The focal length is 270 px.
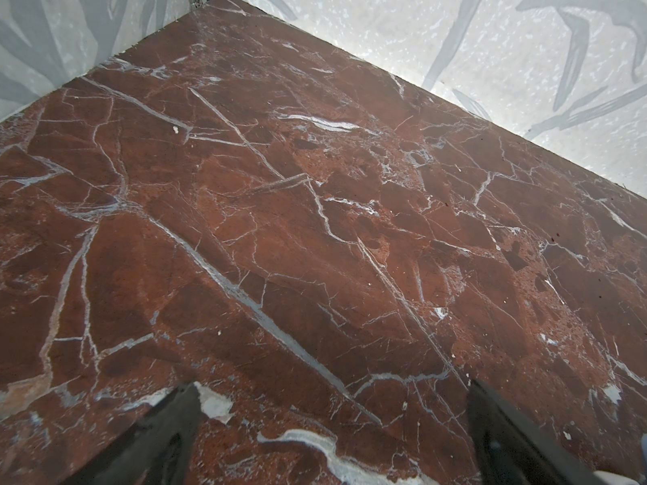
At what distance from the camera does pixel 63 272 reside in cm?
17.2

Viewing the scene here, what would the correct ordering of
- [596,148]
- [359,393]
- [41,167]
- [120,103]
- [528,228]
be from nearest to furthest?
[359,393]
[41,167]
[120,103]
[528,228]
[596,148]

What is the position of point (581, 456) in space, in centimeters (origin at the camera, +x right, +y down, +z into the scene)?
(19.5, 15.1, 19.9)

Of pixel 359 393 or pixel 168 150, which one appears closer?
pixel 359 393

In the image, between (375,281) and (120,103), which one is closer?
(375,281)

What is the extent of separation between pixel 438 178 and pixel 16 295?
0.37 metres

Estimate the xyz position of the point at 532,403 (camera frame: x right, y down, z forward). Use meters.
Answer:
(0.165, 0.119, 0.210)

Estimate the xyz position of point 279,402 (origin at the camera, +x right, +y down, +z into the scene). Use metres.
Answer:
(-0.026, 0.091, 0.167)

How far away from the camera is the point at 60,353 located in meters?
0.15

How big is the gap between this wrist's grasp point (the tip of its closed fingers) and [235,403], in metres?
0.09

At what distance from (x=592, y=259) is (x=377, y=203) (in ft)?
0.96

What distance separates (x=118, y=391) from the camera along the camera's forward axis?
15.1cm

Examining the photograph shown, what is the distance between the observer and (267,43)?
0.38 metres

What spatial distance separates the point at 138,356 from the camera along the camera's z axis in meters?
0.16

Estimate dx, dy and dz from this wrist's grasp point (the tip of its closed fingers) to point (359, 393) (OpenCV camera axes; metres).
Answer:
(0.022, 0.044, 0.087)

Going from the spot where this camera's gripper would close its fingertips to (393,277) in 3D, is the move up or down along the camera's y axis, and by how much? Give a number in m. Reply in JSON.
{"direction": "up", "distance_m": 0.022}

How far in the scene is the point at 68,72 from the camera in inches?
12.18

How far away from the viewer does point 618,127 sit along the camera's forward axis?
43.6cm

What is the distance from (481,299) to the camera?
25.0cm

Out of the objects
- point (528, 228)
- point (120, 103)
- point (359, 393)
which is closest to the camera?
point (359, 393)

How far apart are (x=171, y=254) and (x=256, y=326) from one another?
78mm

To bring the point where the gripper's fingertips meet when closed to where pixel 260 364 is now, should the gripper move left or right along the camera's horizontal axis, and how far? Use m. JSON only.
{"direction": "left", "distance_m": 0.042}

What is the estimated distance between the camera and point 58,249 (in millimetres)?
178

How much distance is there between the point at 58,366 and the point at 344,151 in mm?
274

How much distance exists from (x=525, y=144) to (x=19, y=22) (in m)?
0.64

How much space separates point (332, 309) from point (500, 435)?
140mm

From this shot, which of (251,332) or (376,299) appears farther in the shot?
(376,299)
